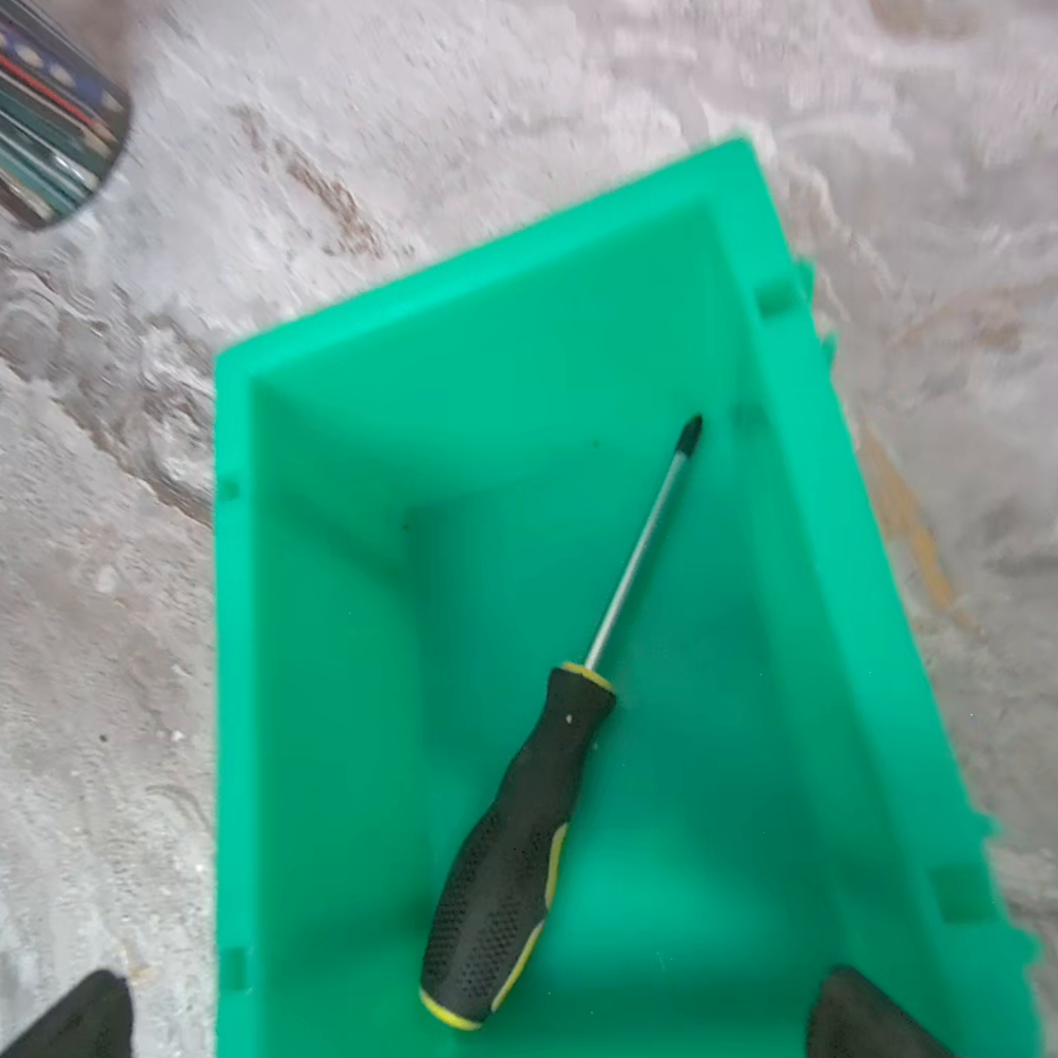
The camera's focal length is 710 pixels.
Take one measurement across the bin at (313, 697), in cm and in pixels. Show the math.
Real size ≈ 12.7 cm
Edge pixels: (215, 886), (917, 655)
Size in pixels = √((917 - 215)² + (886 - 655)²) = 739 px
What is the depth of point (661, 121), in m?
0.23
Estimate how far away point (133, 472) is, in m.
0.28
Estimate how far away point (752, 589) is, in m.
0.18
